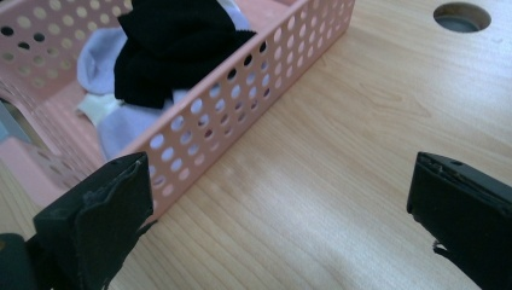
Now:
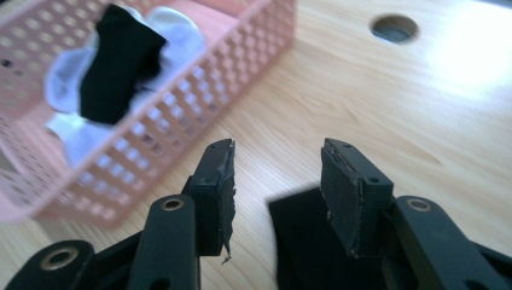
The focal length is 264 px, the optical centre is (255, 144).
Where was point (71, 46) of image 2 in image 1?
[106, 24]
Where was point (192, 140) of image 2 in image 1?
[242, 128]
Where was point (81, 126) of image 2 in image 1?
[116, 109]
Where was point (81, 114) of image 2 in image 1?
[116, 96]
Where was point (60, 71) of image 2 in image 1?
[94, 50]
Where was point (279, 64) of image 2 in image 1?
[333, 51]
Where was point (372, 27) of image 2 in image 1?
[434, 16]
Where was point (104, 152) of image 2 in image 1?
[160, 130]
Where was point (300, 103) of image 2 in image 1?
[360, 93]
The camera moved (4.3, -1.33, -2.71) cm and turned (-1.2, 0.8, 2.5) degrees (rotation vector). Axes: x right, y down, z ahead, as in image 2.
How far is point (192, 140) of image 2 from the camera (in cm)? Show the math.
Match in image 1: (242, 128)
Lens distortion: small
Without the rotation = (242, 128) rotated by (1.2, -0.8, -2.5) degrees = (237, 123)
Disparity in x = 237 - 192 = 45 px
Pixels from centre = 237 - 255 = -18 px
Depth = (focal length * move right - pixels from centre * move ahead) / disparity = (264 * 4.3 - (-18) * (-2.71)) / 45 = (1135.2 - 48.78) / 45 = 1086.42 / 45 = 24.1 cm
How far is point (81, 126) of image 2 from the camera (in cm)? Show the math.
Match in image 1: (116, 109)
Lens distortion: small
Without the rotation = (116, 109) rotated by (1.2, -0.8, -2.5) degrees = (109, 109)
Disparity in x = 109 - 81 = 28 px
Pixels from centre = 109 - 255 = -146 px
Depth = (focal length * move right - pixels from centre * move ahead) / disparity = (264 * 4.3 - (-146) * (-2.71)) / 28 = (1135.2 - 395.66) / 28 = 739.54 / 28 = 26.4 cm
